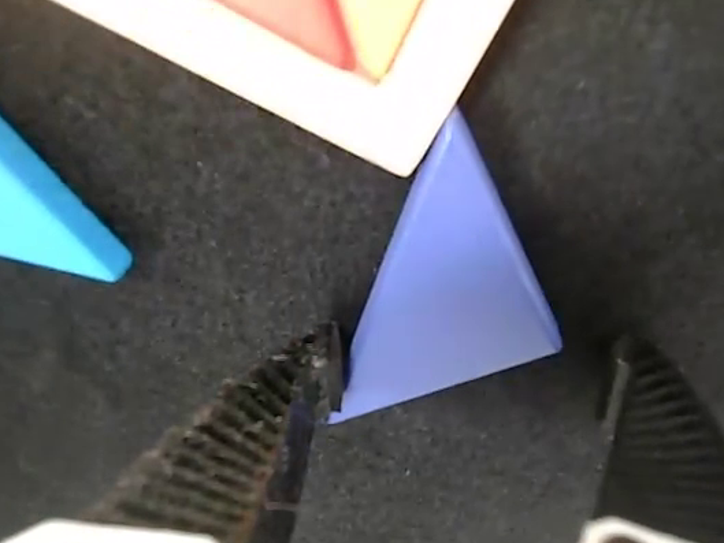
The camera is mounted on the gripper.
> Q: distance between the blue triangle at pixel 19,204 and the violet triangle at pixel 450,286?
[A] 19.2 cm
[B] 11.6 cm
[C] 7.0 cm
[C] 7.0 cm
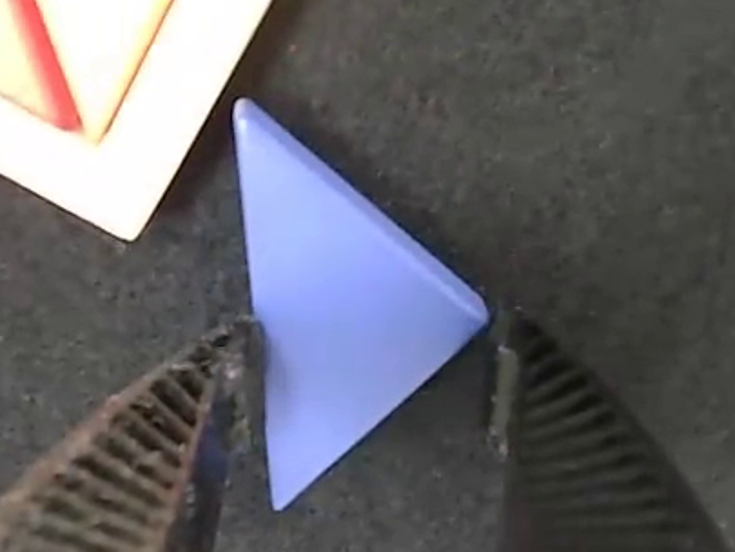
> Q: distance between the spot at 465,37 and the purple triangle at pixel 336,285?
[A] 0.9 cm
[B] 1.8 cm
[C] 3.8 cm
[C] 3.8 cm
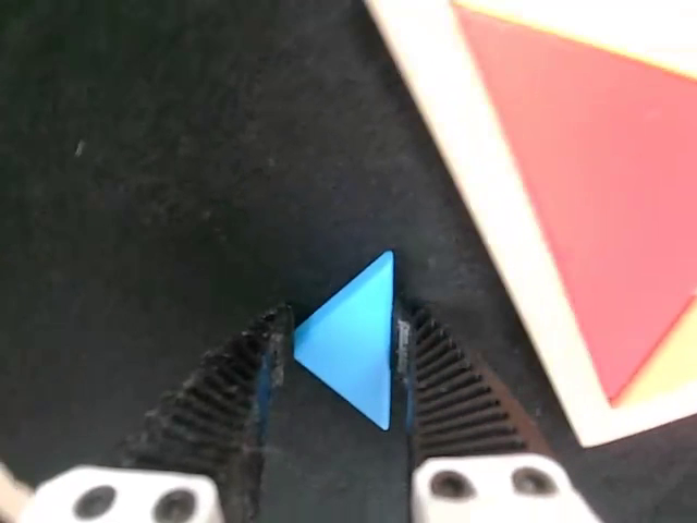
> Q: distance between the spot at 594,287 and the small light blue triangle at pixel 354,344?
[A] 5.5 cm
[B] 2.8 cm
[A] 5.5 cm
